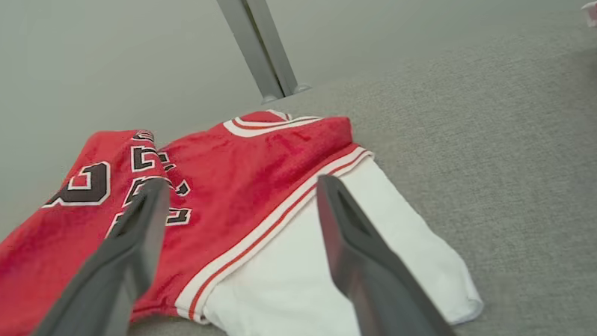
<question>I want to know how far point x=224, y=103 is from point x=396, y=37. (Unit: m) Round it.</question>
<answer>0.34 m</answer>
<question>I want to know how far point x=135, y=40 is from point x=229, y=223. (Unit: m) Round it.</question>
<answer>0.56 m</answer>
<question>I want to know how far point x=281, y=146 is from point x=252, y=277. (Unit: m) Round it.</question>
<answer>0.11 m</answer>
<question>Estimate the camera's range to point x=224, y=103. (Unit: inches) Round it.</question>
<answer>29 in</answer>
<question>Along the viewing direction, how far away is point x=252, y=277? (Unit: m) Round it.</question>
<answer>0.21 m</answer>
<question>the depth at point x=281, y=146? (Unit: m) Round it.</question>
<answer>0.29 m</answer>
